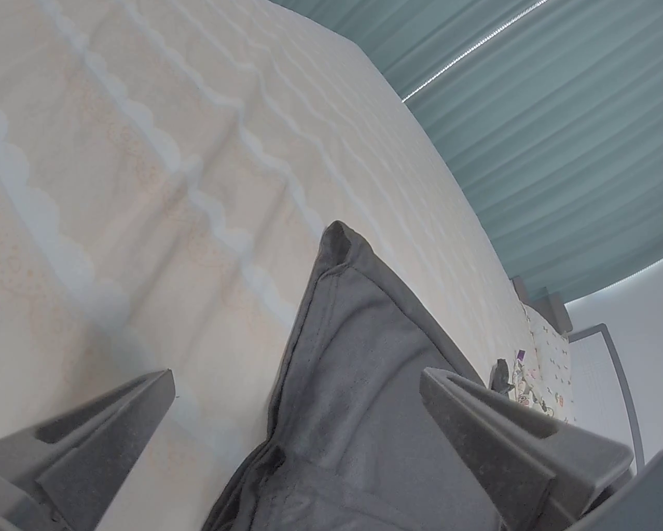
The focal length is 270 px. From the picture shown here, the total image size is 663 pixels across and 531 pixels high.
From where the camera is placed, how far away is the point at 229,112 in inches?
7.20

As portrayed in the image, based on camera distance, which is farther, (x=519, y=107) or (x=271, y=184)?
(x=519, y=107)

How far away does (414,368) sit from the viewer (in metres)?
0.24

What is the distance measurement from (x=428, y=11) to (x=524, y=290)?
177.9 centimetres

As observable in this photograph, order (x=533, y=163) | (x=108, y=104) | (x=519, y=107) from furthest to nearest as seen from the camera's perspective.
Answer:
(x=533, y=163)
(x=519, y=107)
(x=108, y=104)

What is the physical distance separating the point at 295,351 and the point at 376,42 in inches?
66.30

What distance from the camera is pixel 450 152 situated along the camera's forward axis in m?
1.42

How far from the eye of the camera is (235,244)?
14.7cm

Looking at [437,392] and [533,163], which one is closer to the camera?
[437,392]

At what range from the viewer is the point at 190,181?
0.14 m

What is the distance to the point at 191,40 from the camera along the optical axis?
18.3 centimetres

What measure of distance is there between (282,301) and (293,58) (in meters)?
0.38

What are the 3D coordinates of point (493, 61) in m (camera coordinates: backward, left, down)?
(-1.058, -0.873, -1.012)

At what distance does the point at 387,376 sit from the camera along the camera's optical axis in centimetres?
19.8

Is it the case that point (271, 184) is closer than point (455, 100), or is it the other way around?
point (271, 184)

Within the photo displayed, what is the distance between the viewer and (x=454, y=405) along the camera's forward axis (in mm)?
74

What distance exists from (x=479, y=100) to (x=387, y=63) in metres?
0.54

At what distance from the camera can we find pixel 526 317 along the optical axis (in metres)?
1.30

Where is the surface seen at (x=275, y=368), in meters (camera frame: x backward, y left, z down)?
(-0.140, 0.030, 0.056)

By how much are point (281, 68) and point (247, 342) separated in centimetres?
33.9

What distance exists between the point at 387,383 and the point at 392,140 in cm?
48.8

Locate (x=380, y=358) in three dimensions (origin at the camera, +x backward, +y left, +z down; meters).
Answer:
(-0.201, -0.038, 0.070)

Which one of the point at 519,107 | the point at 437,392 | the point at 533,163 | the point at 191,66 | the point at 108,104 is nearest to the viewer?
the point at 437,392
